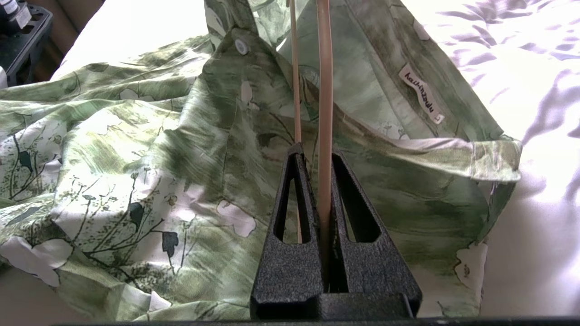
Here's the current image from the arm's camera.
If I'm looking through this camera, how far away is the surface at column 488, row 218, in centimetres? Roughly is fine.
Roughly 21 cm.
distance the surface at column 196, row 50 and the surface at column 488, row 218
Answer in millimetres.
417 mm
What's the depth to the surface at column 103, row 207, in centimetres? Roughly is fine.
It's 23 cm away.
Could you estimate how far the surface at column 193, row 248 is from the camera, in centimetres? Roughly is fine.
That's 25 cm.
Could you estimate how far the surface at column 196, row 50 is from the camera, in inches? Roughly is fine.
Approximately 17 in.
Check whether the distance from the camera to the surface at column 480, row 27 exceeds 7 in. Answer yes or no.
yes
